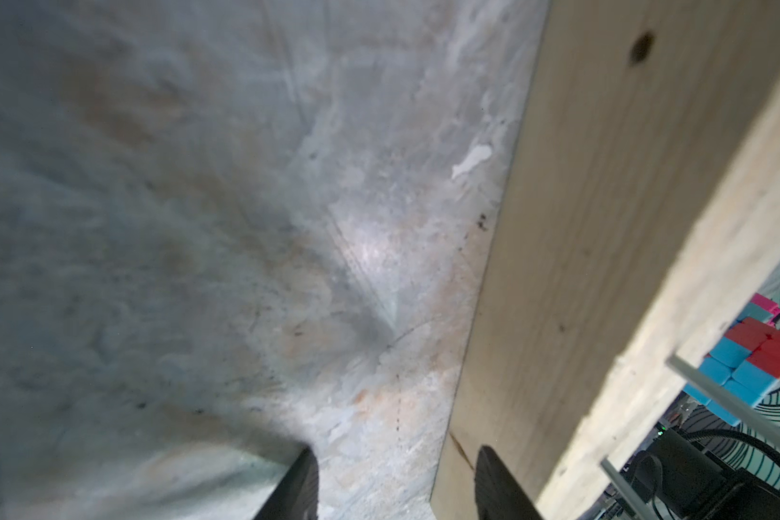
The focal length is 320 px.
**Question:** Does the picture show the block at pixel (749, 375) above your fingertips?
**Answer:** yes

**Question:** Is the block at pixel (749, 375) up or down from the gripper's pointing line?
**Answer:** down

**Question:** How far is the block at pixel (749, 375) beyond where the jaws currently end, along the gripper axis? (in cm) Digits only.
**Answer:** 10.7

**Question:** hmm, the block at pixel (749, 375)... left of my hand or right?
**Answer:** right

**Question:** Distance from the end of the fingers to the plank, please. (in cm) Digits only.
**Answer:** 9.5

